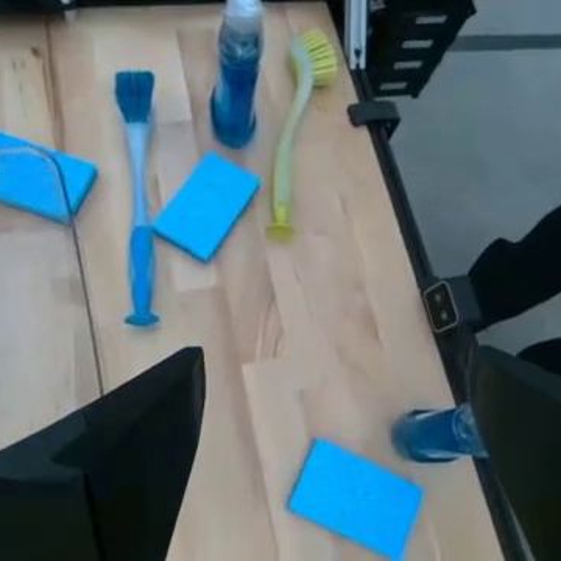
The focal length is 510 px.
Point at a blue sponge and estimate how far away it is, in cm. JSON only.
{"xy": [351, 496], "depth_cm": 42.8}
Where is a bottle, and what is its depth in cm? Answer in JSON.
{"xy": [240, 31], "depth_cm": 41.6}
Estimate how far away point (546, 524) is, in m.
0.080
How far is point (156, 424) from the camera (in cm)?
7.8
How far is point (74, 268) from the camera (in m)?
0.465
